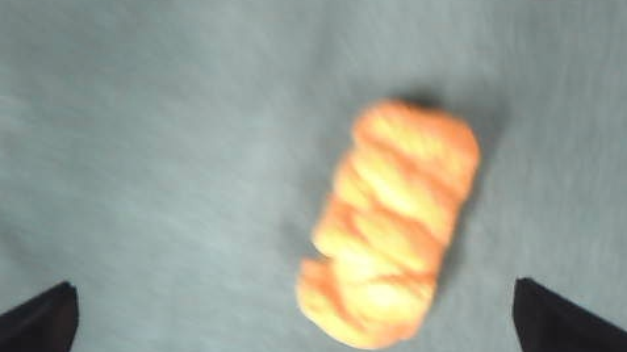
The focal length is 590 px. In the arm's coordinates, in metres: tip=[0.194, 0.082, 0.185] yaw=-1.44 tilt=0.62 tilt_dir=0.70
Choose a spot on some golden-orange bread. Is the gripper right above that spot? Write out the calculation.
Golden-orange bread: at (402, 185)
Spot straight below the gripper: (407, 270)
Gap right in the picture ≈ 0.000 m
Gap up in the picture ≈ 0.035 m
Picture right, in the arm's axes = (cos(yaw), sin(yaw)) = (cos(-1.44), sin(-1.44)) = (0.130, -0.991)
Picture up, in the arm's axes = (-sin(yaw), cos(yaw)) = (0.991, 0.130)
Move = gap right × picture right + gap up × picture up = 0.000 × (0.130, -0.991) + 0.035 × (0.991, 0.130) = (0.035, 0.005) m
Target = tip + move = (0.194, 0.082) + (0.035, 0.005) = (0.229, 0.087) m
Length of the move = √(0.035² + 0.005²) = 0.035 m
Lined up (within 0.02 m)? 0.035 ≥ 0.02, so no
